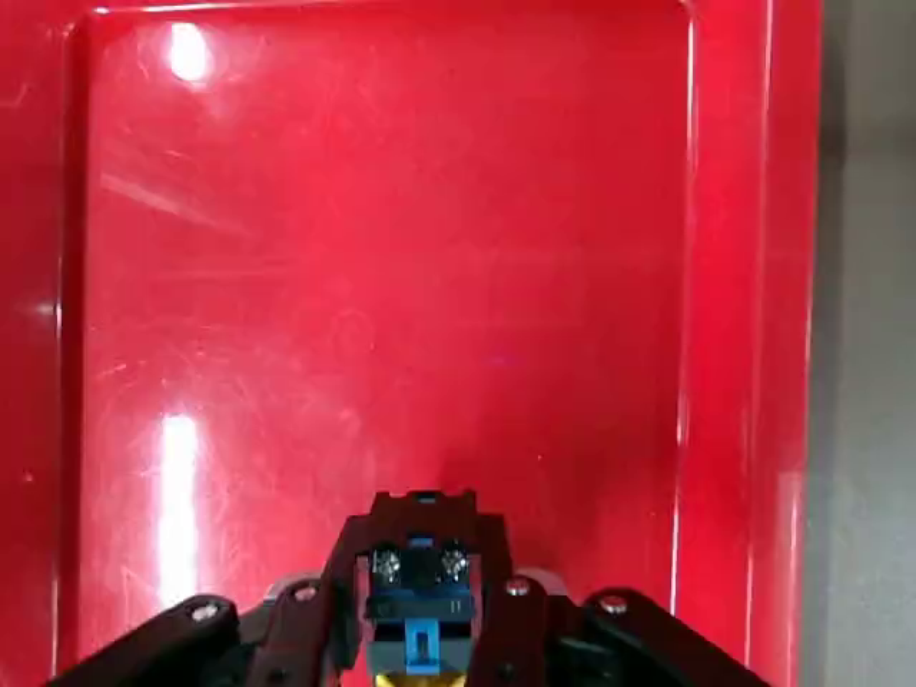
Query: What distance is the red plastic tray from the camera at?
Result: around 19.0 cm
